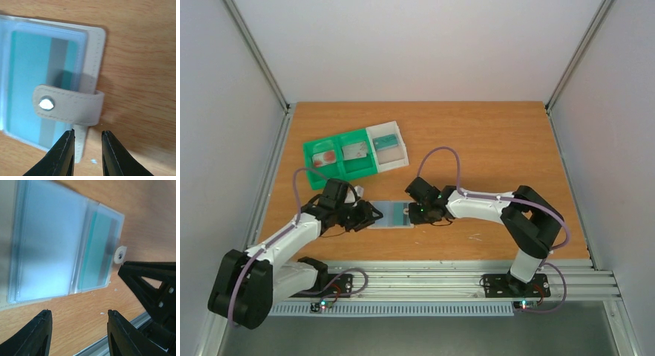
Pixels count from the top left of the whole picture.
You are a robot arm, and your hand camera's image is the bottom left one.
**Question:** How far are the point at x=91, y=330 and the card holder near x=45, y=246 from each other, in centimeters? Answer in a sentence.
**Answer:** The Euclidean distance from the point at x=91, y=330 to the card holder near x=45, y=246 measures 16.9 cm.

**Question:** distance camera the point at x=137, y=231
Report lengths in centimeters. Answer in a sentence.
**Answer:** In camera coordinates, the point at x=137, y=231 has a depth of 24.3 cm.

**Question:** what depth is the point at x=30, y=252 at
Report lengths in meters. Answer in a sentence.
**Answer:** The range from the camera to the point at x=30, y=252 is 0.107 m.

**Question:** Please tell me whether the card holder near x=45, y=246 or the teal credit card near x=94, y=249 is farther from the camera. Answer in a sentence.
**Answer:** Depth comparison of the card holder near x=45, y=246 and the teal credit card near x=94, y=249: the farther is the teal credit card.

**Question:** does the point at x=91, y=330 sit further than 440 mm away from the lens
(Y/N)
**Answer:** N

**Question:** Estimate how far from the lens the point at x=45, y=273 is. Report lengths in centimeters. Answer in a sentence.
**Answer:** The distance between the lens and the point at x=45, y=273 is 12.3 cm.

